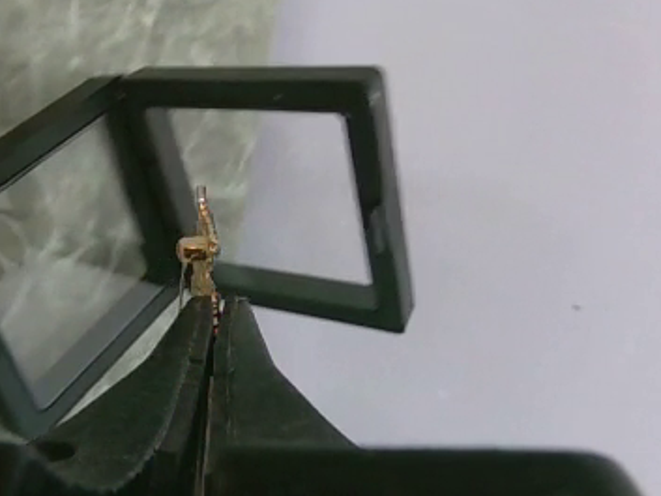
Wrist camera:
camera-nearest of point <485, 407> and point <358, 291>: Point <358, 291>
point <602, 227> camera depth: 10.0 inches
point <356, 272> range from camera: 11.4 inches
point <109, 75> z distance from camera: 7.6 inches
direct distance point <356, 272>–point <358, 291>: 3.7 inches
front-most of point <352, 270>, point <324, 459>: Point <324, 459>
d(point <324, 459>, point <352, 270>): 10.1 inches
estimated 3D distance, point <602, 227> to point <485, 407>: 2.9 inches
